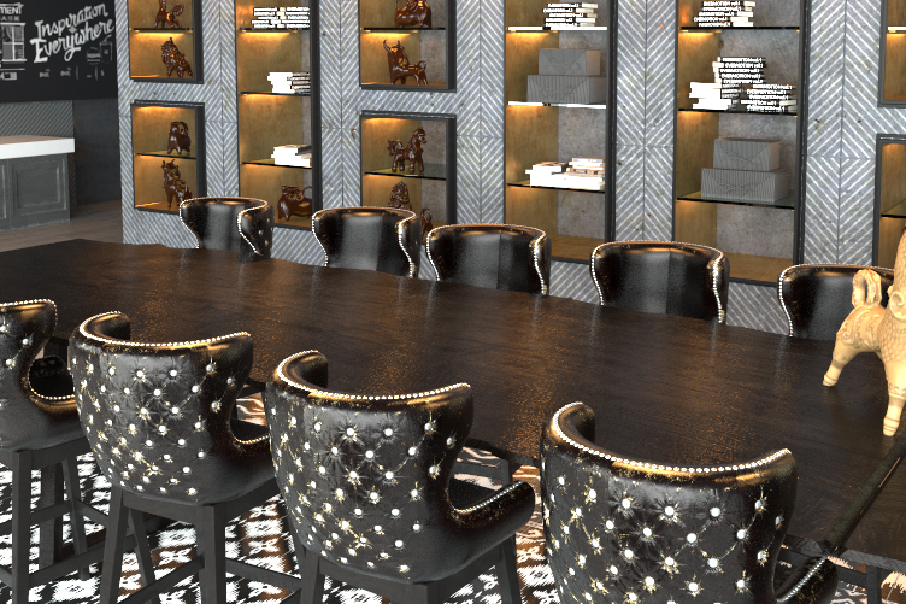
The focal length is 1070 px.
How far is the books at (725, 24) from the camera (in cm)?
587.7
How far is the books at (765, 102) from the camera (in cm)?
578.3
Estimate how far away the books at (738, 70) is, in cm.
587.8
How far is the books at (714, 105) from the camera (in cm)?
591.6
